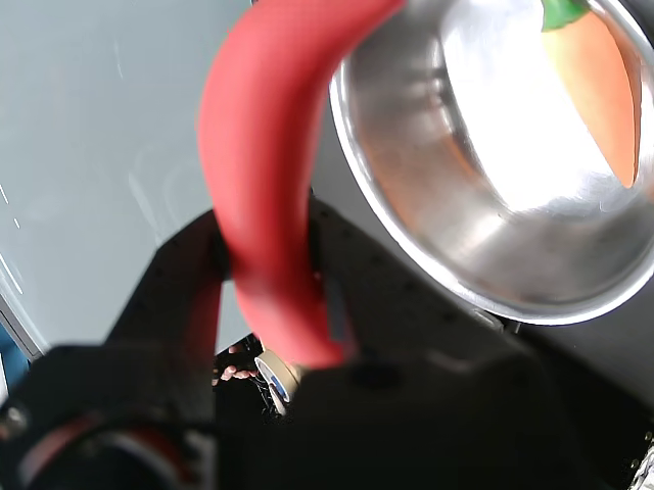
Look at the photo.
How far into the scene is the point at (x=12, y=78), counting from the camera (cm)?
It's 30.7 cm away.
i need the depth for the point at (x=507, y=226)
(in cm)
28.9 cm, roughly.
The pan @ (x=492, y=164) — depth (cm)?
30.1 cm from the camera.
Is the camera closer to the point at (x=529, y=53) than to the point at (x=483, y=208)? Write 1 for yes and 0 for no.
1
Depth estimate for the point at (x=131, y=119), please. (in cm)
Estimated at 40.1 cm.
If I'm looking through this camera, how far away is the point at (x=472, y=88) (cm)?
It's about 28.3 cm away.
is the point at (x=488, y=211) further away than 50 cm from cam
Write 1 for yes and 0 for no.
0
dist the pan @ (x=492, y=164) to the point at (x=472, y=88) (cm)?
Around 5.9 cm, point to point.
